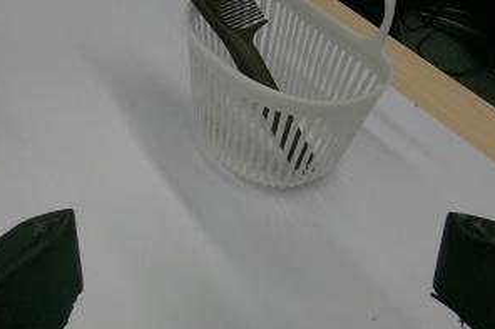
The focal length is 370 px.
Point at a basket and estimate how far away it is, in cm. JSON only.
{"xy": [281, 109], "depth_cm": 20.2}
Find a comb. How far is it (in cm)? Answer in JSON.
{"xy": [243, 42], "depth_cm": 24.5}
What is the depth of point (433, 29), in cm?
150.3
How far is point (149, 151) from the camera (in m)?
0.290
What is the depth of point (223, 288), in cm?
23.2
